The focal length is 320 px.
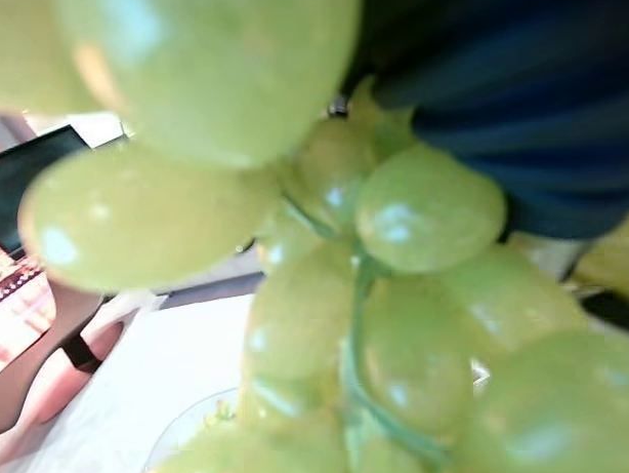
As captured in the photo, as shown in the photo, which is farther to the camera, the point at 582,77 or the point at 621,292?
the point at 621,292

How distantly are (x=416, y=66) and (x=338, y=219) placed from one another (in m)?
0.027

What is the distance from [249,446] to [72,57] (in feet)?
0.237

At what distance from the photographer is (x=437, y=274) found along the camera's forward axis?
0.197 feet

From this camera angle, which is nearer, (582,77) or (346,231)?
(582,77)

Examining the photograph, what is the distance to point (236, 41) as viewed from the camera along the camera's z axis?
0.045 m

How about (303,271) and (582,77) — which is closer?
(582,77)

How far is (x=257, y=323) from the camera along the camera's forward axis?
0.063 meters

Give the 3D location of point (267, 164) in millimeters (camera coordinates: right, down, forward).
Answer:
(-9, -14, 62)

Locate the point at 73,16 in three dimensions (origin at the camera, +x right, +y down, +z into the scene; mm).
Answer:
(-31, -28, 43)

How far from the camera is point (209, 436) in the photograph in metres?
0.073

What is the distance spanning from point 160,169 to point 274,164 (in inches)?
0.79

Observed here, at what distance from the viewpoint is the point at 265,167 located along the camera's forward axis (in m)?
0.061

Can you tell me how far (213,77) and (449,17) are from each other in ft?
0.111

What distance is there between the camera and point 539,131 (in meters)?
0.045

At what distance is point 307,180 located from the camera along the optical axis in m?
0.062

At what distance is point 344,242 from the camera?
0.064 metres

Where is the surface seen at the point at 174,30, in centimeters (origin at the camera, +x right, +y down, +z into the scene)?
(-1.8, -2.6, 4.3)

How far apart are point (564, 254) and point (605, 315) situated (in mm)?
21

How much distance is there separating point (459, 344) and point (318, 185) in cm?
3.9

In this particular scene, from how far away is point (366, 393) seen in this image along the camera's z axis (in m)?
0.060
